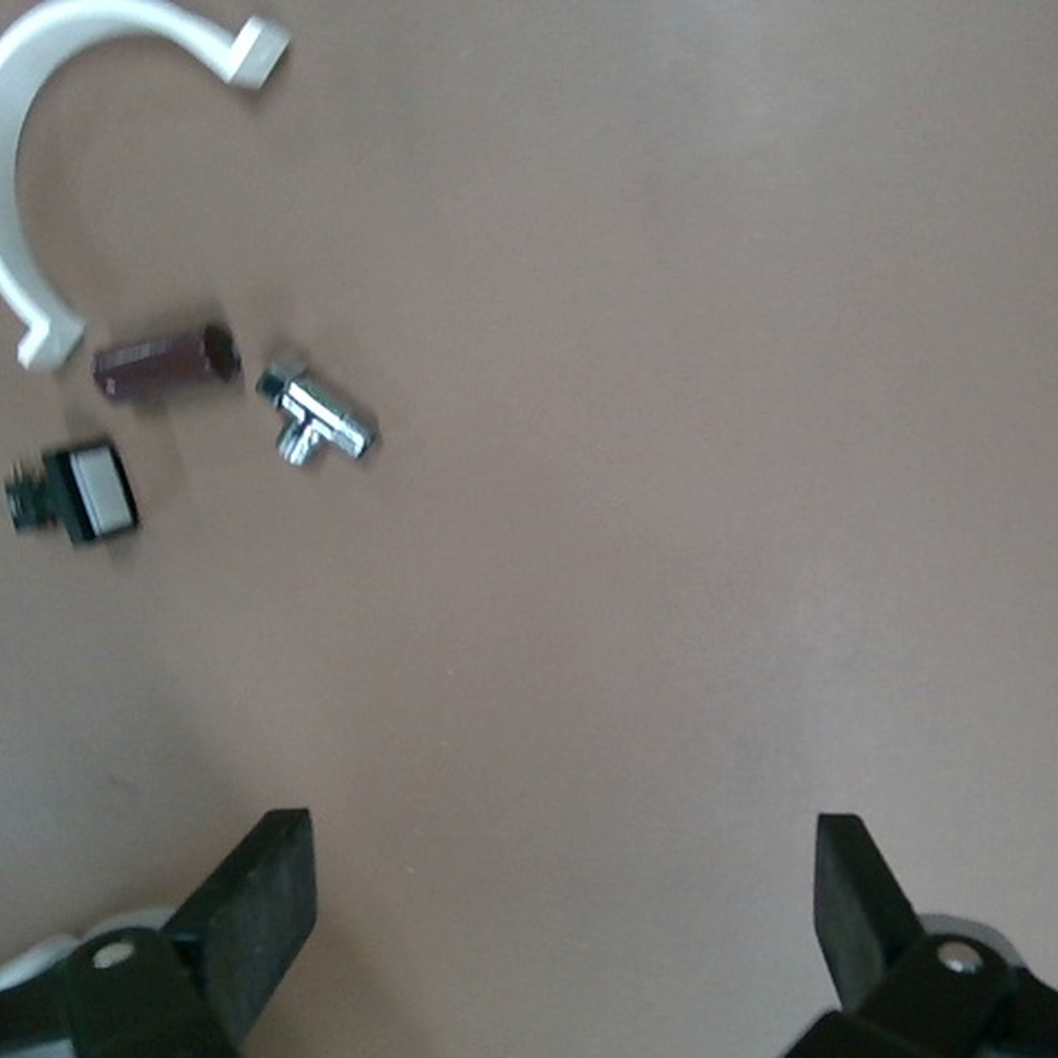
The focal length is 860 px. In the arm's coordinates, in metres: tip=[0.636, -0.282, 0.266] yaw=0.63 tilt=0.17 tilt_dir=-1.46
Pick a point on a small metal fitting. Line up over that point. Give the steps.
Small metal fitting: at (325, 417)
Going straight down, the gripper lands at: (642, 535)
Offset right in the image ≈ -0.149 m
Offset up in the image ≈ 0.063 m
Image right, in the arm's axes = (cos(yaw), sin(yaw)) = (cos(0.63), sin(0.63)) = (0.808, 0.589)
Image up, in the arm's axes = (-sin(yaw), cos(yaw)) = (-0.589, 0.808)
Move = offset right × image right + offset up × image up = -0.149 × (0.808, 0.589) + 0.063 × (-0.589, 0.808) = (-0.157, -0.037) m
New position = tip + move = (0.636, -0.282) + (-0.157, -0.037) = (0.479, -0.319) m
Length of the move = √((-0.157)² + (-0.037)²) = 0.161 m
Already lined up (within 0.02 m)? 0.161 ≥ 0.02, so no
